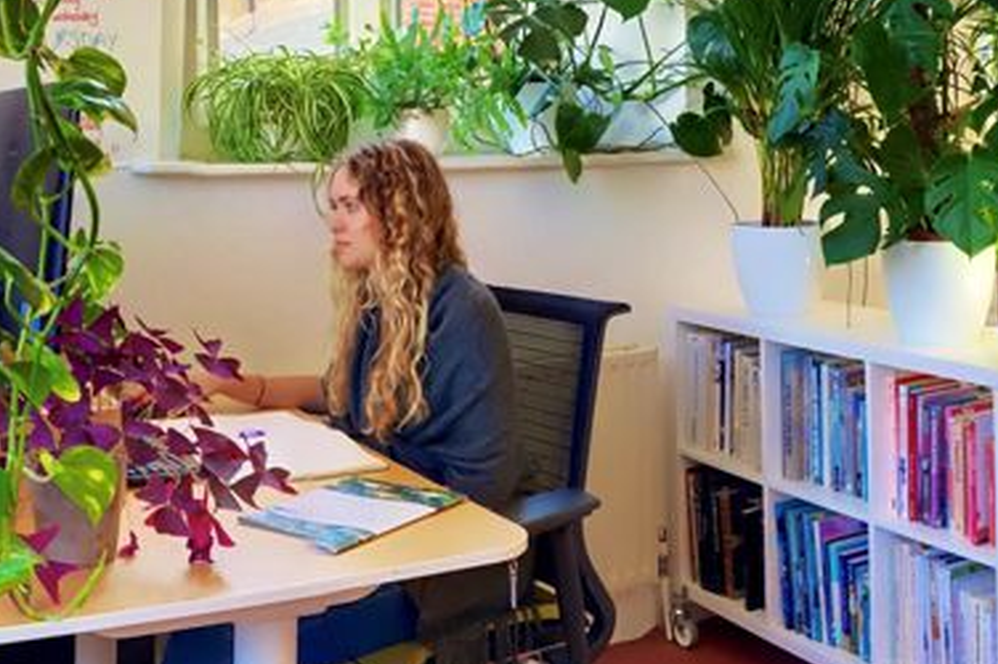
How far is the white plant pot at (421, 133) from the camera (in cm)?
287.3
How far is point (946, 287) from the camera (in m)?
2.527
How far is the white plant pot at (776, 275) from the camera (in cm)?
288.9
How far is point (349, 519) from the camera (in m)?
1.640
